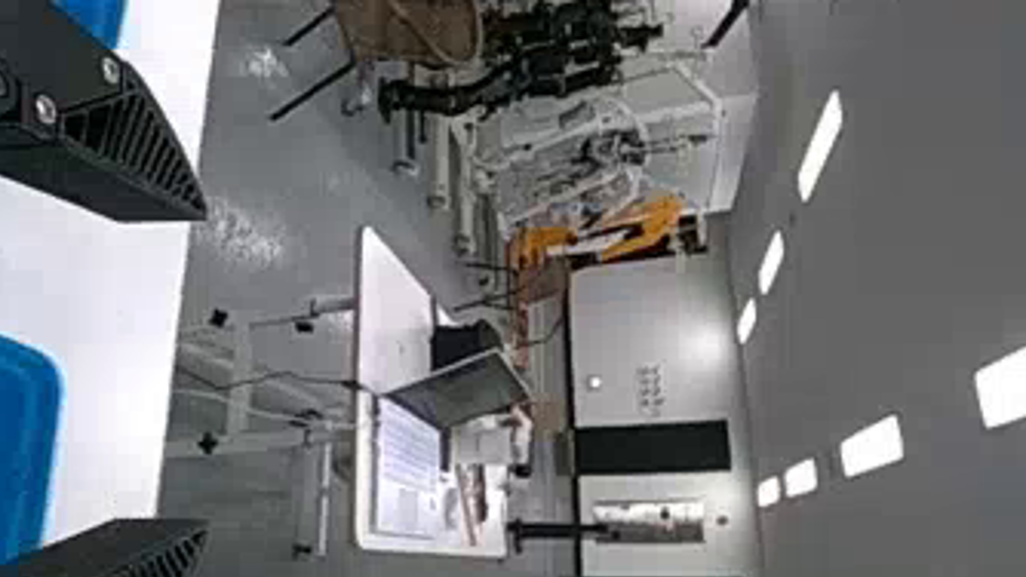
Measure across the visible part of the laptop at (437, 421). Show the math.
True size: about 34.8 cm
Edge pixels: (373, 521), (482, 354)
Size in the image = sqrt((482 - 373)^2 + (521 - 354)^2) = 199 px
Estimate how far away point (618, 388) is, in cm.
889.9
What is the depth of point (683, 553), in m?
8.51
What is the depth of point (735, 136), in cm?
654.2
